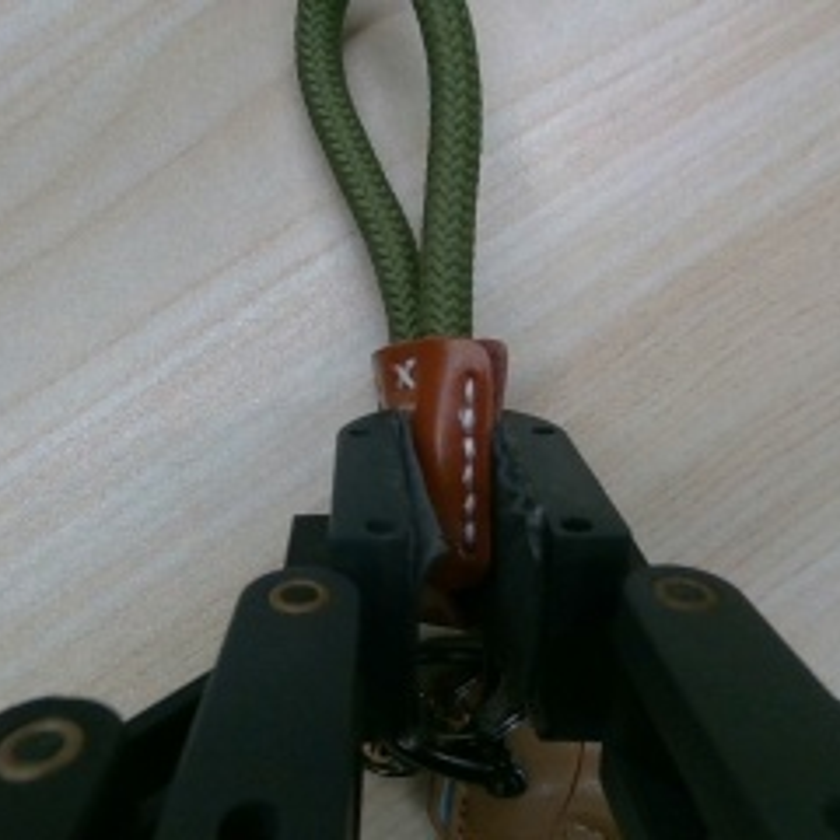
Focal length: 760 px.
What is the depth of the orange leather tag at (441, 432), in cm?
9.0
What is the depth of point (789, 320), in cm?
12.1
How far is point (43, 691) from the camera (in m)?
0.12
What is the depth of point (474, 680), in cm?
9.2
